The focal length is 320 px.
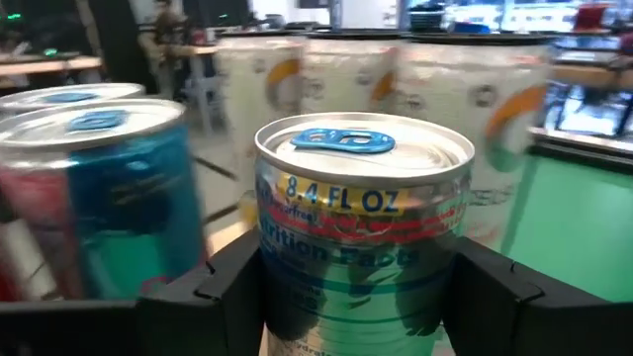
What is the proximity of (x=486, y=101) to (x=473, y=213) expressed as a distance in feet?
0.145

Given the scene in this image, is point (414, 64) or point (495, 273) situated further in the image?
point (414, 64)

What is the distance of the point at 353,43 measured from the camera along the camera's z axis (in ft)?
0.494

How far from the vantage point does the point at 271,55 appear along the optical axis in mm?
176

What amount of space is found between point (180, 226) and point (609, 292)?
1.162 feet

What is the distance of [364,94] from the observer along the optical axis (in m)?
0.151

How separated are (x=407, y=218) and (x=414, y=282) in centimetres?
1.7

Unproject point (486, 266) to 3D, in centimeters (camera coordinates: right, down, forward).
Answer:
(3.8, 1.9, 7.2)

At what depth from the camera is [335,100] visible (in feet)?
0.506

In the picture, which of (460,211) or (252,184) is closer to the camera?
(460,211)

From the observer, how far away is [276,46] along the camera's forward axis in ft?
0.582

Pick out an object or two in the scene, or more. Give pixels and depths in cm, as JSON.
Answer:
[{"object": "slim blue can", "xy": [361, 227], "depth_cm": 6.4}]

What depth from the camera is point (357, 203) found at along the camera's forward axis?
0.063 m

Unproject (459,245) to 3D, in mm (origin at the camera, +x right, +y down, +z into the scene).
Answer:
(37, 17, 84)

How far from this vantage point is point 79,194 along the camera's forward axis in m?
0.088

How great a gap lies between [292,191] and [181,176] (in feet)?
0.177

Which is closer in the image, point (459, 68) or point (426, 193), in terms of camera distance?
point (426, 193)

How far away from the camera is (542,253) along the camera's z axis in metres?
0.328
